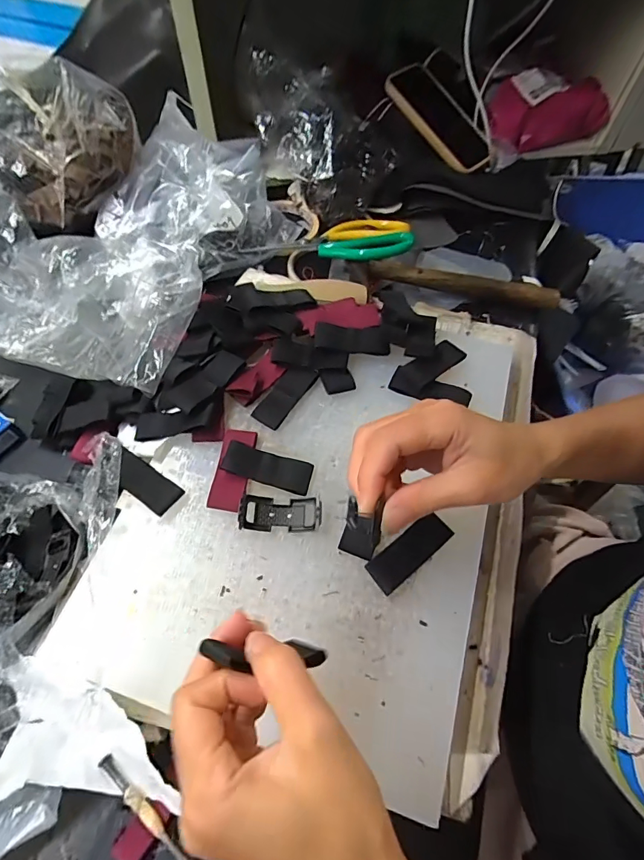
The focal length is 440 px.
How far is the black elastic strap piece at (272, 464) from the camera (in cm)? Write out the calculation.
Edge pixels: (223, 455), (310, 482)
Actual size ≈ 7.0 cm
Apparent size = √((310 - 223)² + (482 - 455)²) = 91 px
Distance from the camera = focal length × actual size / apparent size = 440 × 7.0 / 91 = 33.8 cm
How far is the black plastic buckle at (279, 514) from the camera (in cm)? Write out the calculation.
Edge pixels: (238, 512), (321, 516)
Actual size ≈ 6.1 cm
Apparent size = √((321 - 238)² + (516 - 512)²) = 83 px
Distance from the camera = focal length × actual size / apparent size = 440 × 6.1 / 83 = 32.3 cm
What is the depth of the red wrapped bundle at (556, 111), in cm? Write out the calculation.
Edge pixels: (487, 111), (610, 111)
Actual size ≈ 17.1 cm
Apparent size = 610 - 487 = 123 px
Distance from the camera = focal length × actual size / apparent size = 440 × 17.1 / 123 = 61.2 cm
